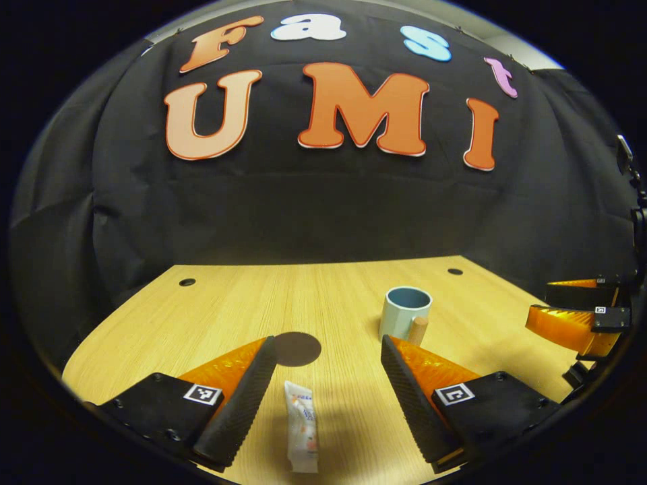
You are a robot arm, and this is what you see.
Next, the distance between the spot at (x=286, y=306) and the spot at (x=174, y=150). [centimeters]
62.9 cm.
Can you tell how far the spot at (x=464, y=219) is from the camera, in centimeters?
66.2 cm.
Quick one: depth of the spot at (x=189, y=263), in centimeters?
64.8 cm.
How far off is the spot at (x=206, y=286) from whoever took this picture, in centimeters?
50.1 cm.
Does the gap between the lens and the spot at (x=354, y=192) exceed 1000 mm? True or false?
False.
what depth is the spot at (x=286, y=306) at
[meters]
0.436 m.
